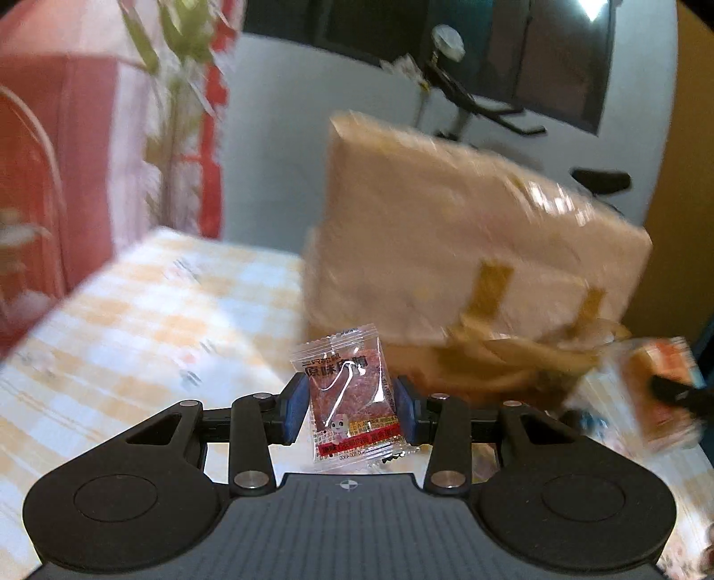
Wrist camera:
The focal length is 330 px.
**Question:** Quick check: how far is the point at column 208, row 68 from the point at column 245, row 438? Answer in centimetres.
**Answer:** 71.8 centimetres

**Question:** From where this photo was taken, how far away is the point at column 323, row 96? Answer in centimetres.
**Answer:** 111.1 centimetres

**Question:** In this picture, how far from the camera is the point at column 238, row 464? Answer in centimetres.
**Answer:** 6.4 centimetres

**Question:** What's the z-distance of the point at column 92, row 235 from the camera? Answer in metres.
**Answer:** 0.371 metres

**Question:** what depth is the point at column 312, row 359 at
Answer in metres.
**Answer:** 0.158 metres

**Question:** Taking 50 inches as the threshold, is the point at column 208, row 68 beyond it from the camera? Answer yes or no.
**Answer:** no

